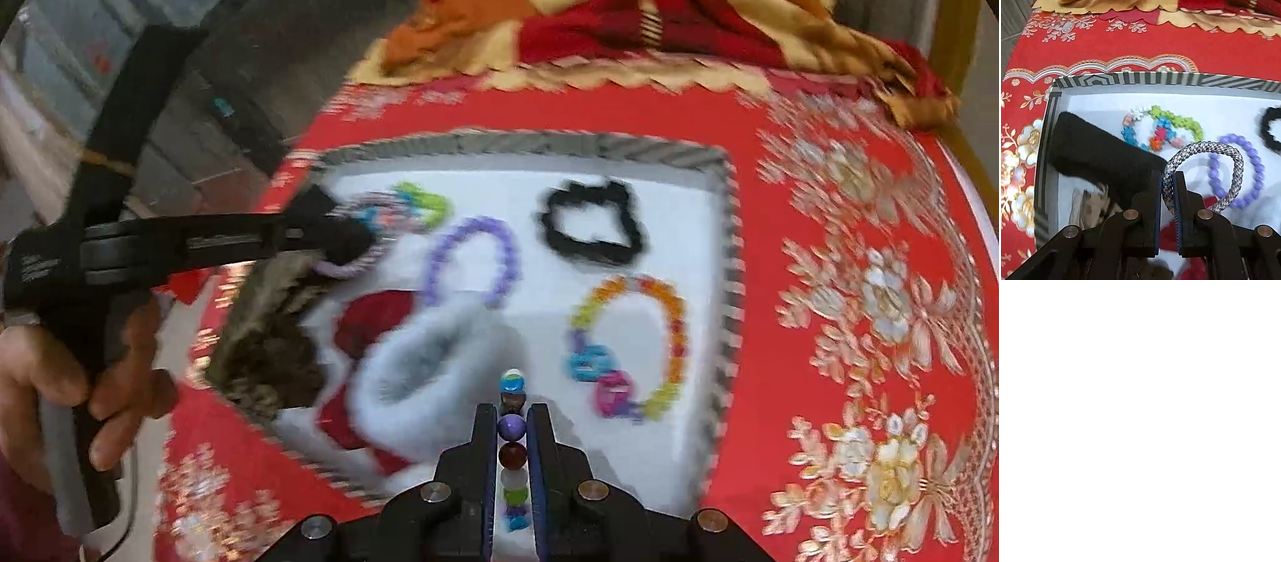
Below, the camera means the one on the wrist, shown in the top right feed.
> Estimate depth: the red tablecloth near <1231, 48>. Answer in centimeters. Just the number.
22.7
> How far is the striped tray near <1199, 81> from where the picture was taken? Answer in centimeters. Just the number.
17.8
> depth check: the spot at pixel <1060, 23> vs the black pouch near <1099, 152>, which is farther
spot at pixel <1060, 23>
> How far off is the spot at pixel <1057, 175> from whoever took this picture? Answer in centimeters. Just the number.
18.1
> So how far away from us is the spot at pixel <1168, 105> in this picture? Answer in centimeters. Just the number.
20.0
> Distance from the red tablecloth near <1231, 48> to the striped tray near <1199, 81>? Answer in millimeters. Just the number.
108
